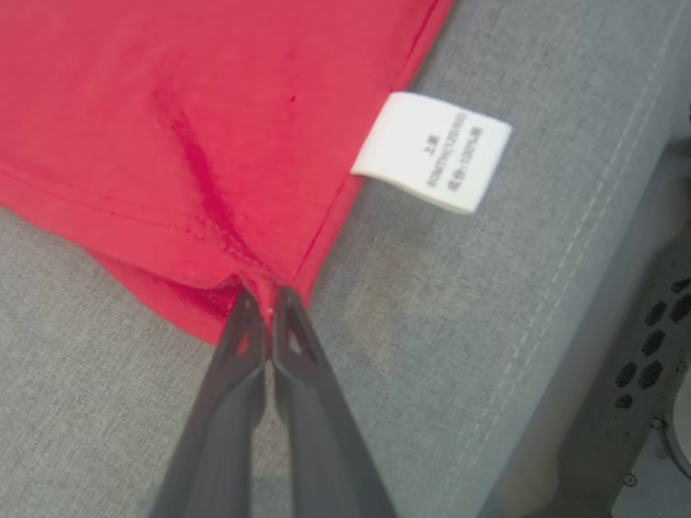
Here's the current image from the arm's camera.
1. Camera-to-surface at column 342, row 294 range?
156 millimeters
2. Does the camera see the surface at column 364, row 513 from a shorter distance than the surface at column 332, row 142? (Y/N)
Y
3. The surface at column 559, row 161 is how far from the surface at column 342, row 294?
96 millimeters
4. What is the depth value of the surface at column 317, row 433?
67 millimeters
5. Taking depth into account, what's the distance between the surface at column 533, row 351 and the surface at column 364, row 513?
120 millimeters
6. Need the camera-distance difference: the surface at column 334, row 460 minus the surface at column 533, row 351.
-96 millimeters
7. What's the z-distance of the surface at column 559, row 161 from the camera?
173 millimeters
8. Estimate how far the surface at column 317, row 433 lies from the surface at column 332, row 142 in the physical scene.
114 millimeters
